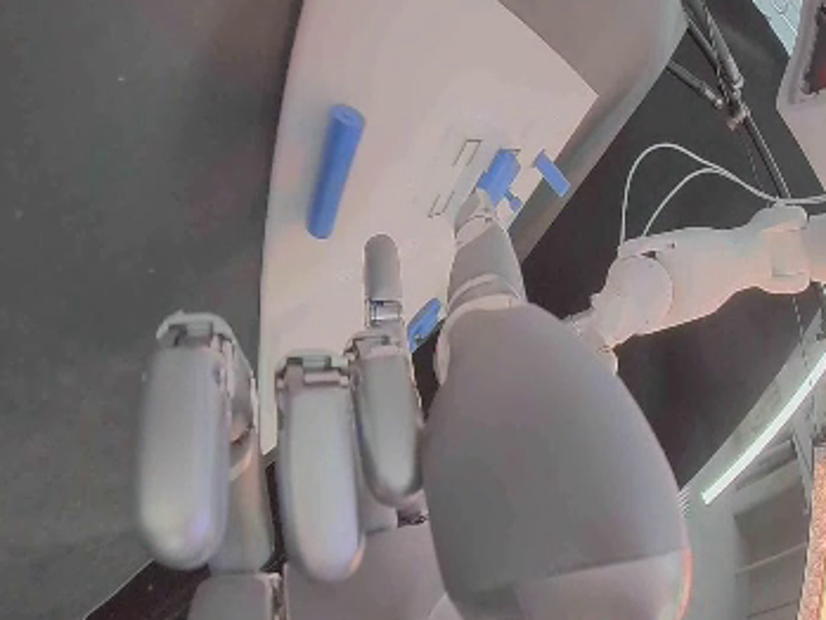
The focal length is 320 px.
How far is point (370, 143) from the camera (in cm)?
14.1
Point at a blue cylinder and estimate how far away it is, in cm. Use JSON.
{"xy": [346, 126], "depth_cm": 10.5}
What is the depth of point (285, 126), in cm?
10.1
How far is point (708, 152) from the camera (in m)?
0.55
